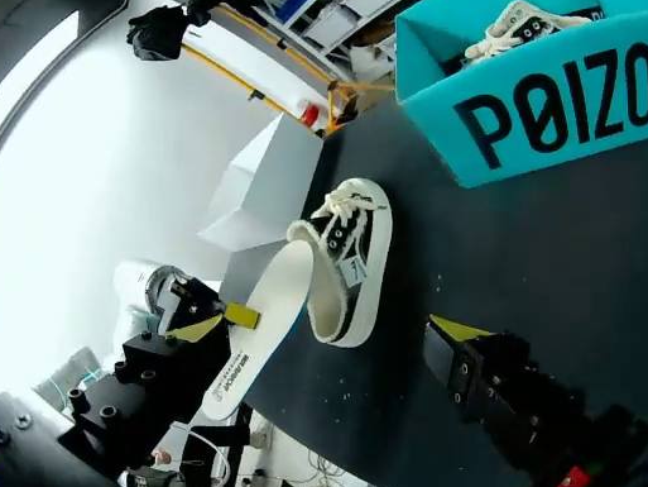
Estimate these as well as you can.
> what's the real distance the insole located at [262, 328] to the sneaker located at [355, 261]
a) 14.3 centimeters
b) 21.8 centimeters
a)
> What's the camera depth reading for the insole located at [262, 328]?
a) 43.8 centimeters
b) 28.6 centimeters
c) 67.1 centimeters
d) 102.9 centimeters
b)
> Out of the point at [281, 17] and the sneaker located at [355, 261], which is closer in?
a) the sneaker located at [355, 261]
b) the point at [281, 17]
a)
